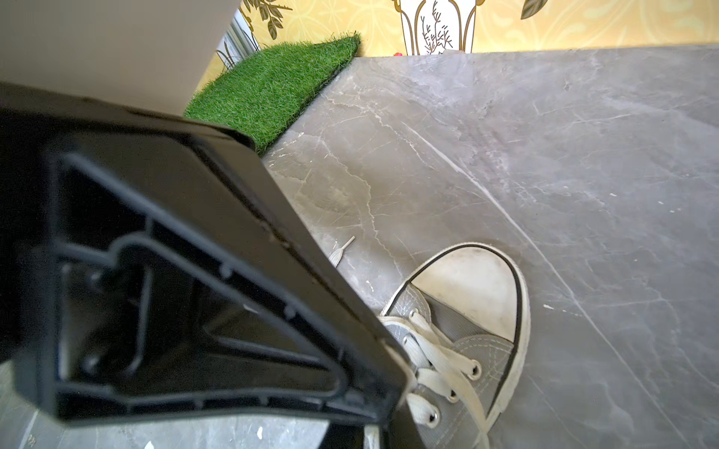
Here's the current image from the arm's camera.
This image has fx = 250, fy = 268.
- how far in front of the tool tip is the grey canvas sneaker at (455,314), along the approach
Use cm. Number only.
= 5.6
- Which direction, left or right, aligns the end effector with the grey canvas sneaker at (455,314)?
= right
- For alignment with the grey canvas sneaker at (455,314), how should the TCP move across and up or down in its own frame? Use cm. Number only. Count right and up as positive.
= (5.4, -2.9)
